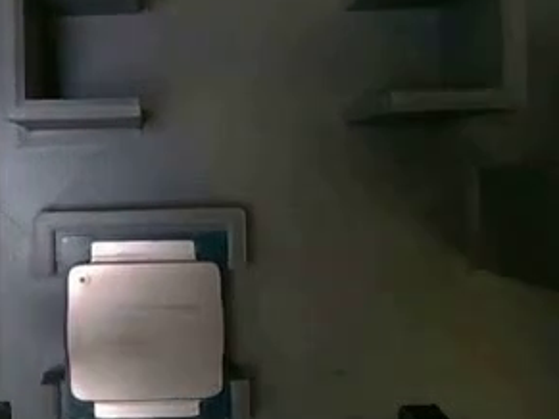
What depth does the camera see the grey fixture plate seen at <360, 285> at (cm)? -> 22.4 centimetres
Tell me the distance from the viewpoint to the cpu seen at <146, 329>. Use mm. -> 198 millimetres
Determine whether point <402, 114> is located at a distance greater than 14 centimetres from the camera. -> Yes
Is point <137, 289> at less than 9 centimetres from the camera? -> No
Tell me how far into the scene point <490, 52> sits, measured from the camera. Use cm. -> 19.6 centimetres
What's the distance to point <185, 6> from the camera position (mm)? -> 211 millimetres
